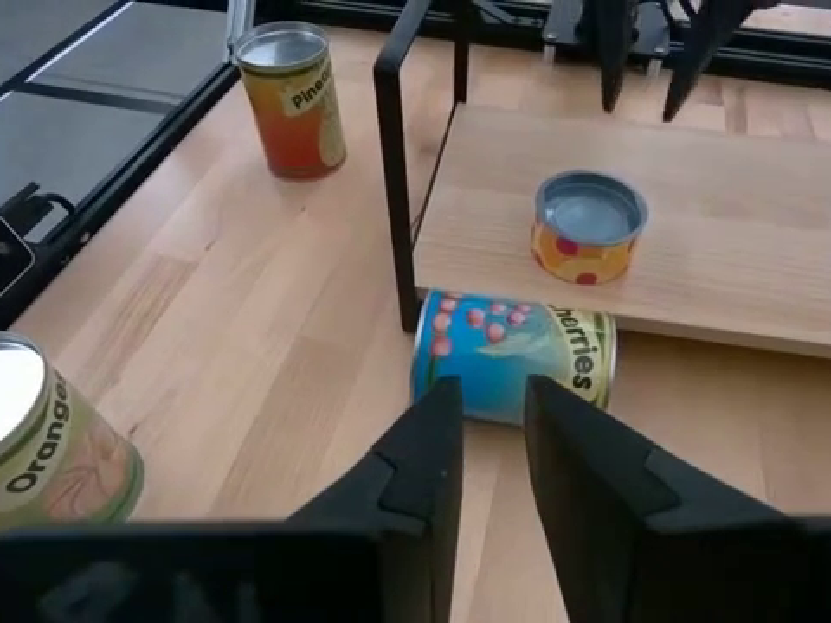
Is the blue can inside 0.07 m of the manipulator's finger tips? Reply YES or NO. -> NO
